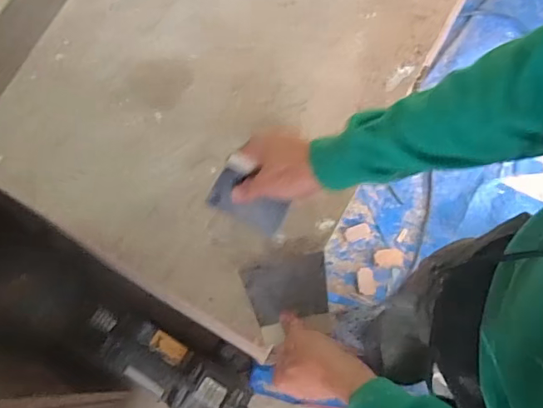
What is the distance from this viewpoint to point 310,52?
2.398 feet

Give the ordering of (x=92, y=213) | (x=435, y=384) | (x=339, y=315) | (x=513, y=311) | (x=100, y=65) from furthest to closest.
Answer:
(x=339, y=315), (x=100, y=65), (x=92, y=213), (x=435, y=384), (x=513, y=311)

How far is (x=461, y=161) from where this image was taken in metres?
0.431

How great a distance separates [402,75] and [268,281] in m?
0.362

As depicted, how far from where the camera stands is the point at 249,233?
24.65 inches

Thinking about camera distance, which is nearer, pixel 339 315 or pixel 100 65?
pixel 100 65

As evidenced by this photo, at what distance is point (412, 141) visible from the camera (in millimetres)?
425

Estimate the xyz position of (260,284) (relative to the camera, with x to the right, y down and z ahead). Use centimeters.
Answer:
(-1.4, 10.1, 60.4)

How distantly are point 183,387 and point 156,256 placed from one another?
0.464 metres

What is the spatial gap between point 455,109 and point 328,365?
0.875 ft

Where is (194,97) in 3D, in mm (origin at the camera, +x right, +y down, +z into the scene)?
(-112, -154, 686)

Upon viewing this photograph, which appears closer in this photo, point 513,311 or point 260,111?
point 513,311

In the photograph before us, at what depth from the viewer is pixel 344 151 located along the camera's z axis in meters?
0.449

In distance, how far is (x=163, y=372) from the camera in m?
1.040

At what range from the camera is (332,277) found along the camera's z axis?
1.376 meters

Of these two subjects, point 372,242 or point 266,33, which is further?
point 372,242

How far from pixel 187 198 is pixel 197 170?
4.2 cm

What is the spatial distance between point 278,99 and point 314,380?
1.262 ft

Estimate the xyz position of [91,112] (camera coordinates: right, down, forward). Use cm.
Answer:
(-25.9, -13.1, 67.8)

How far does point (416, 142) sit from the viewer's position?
1.392 feet

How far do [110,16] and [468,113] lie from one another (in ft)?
1.918

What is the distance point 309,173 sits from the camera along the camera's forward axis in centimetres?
48.3

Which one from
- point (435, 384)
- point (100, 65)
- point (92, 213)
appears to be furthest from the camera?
point (100, 65)
